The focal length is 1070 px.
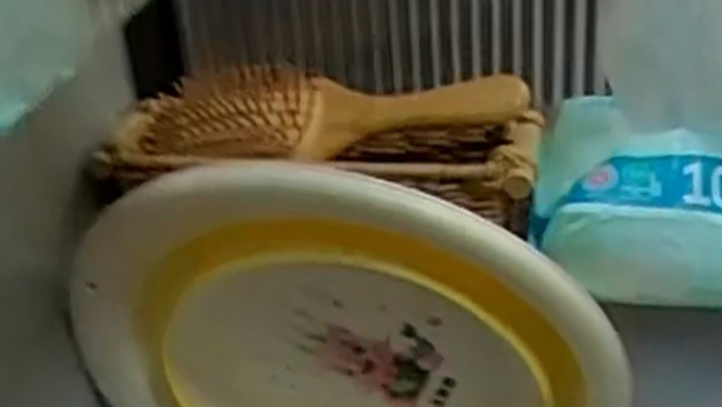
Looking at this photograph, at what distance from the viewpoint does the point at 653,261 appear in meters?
0.515

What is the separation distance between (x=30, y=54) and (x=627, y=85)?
0.331m

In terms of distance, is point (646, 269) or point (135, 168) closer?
point (646, 269)

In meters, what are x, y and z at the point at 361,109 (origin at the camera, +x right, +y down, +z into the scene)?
(0.000, -0.051, 0.578)

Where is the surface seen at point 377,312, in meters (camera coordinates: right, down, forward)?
(0.009, 0.057, 0.563)

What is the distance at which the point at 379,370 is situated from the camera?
0.591 meters

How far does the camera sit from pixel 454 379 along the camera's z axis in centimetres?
58.1

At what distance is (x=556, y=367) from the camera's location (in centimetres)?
52.7

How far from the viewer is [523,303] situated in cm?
50.2

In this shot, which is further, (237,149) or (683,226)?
(237,149)

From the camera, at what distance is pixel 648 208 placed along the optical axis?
512 mm

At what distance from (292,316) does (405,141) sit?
0.367 ft

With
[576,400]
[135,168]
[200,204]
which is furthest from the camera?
[135,168]

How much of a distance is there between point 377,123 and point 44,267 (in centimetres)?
19.4

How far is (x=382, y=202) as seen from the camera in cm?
47.7

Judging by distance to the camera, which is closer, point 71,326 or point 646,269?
point 646,269

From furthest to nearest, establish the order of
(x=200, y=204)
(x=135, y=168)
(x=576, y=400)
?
(x=135, y=168)
(x=576, y=400)
(x=200, y=204)

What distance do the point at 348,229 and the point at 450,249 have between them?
0.155 feet

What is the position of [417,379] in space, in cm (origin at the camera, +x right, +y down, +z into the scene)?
(3.1, 9.7, 58.9)

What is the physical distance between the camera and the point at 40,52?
2.020ft

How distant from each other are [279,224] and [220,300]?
100mm

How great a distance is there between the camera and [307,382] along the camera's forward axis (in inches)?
23.89

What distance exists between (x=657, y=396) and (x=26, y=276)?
342 mm
